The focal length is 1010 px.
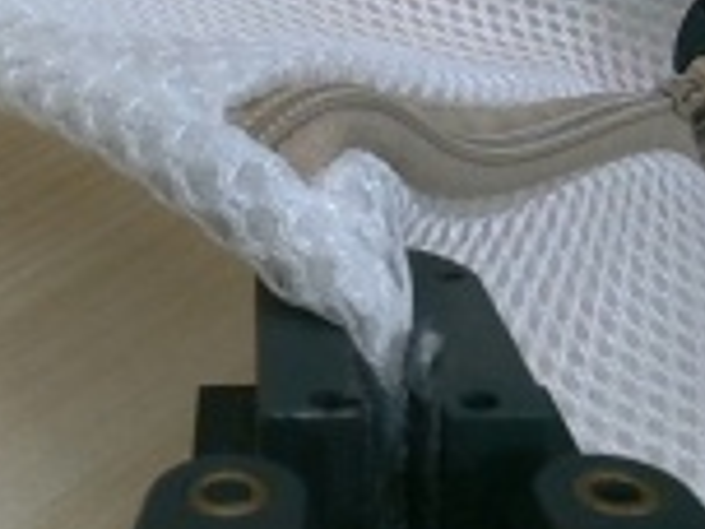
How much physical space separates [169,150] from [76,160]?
2.94 inches

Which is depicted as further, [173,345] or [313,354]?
[173,345]

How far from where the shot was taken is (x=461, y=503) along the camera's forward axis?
0.08 metres

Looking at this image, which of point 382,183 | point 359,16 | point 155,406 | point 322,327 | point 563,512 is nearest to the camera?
point 563,512

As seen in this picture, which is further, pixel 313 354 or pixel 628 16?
pixel 628 16

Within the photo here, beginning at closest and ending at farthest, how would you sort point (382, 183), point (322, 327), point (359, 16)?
point (322, 327)
point (382, 183)
point (359, 16)

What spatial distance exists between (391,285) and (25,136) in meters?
0.09

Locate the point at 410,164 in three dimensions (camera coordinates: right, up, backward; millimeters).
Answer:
(8, 14, -146)

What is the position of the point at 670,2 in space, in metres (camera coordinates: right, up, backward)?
(0.064, 0.053, -0.209)

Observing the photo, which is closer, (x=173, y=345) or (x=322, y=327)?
(x=322, y=327)

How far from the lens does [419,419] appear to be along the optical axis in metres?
0.09

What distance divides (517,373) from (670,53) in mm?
139

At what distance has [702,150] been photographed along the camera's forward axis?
18.7 cm

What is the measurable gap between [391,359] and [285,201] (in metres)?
0.02

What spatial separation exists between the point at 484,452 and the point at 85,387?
0.08 metres

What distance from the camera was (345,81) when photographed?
0.14 meters

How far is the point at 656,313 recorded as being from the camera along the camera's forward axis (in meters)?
0.16

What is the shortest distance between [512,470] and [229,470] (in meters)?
0.02

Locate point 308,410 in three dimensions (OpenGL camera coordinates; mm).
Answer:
(-4, -11, -79)

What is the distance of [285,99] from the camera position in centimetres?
12.6

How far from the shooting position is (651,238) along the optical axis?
0.17m

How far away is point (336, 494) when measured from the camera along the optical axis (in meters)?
0.08

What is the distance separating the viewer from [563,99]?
0.573ft
